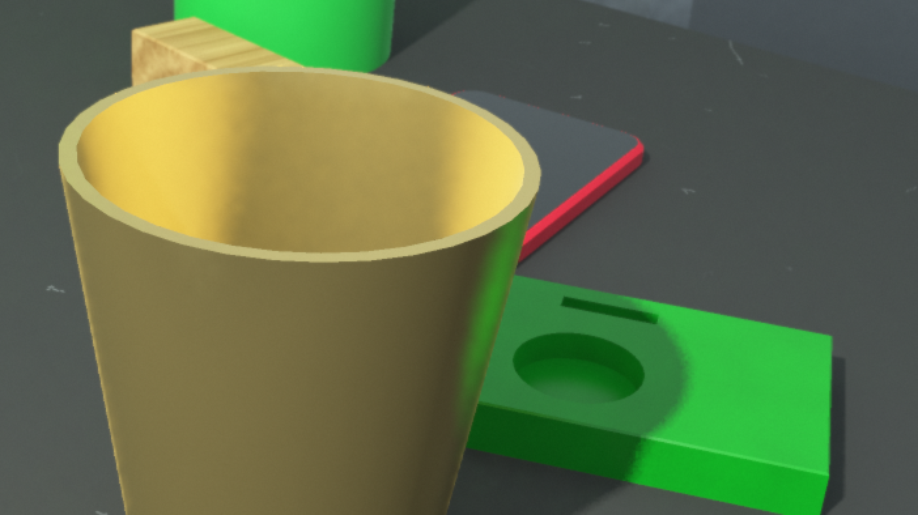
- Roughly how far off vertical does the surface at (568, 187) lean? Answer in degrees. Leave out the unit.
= 90
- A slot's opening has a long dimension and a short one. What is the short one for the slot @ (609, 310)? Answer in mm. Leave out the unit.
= 6
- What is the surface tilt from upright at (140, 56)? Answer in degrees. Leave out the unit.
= 0
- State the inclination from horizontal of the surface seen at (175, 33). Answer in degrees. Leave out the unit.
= 0
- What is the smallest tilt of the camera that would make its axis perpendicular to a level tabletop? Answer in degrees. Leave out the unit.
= 63
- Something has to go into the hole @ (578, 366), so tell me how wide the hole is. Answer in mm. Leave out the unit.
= 32
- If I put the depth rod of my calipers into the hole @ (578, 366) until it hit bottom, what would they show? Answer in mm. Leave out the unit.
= 8
